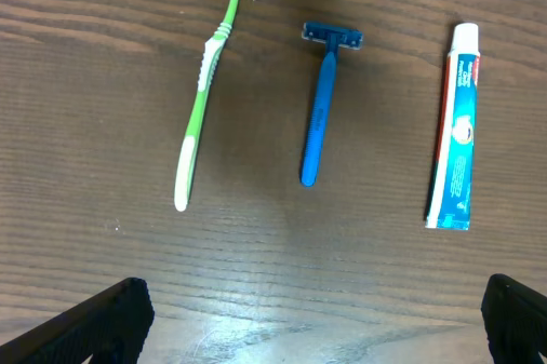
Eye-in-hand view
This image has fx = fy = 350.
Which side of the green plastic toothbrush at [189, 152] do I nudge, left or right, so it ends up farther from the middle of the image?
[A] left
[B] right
[B] right

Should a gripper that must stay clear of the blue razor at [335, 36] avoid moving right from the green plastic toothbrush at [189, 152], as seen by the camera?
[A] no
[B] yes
[B] yes

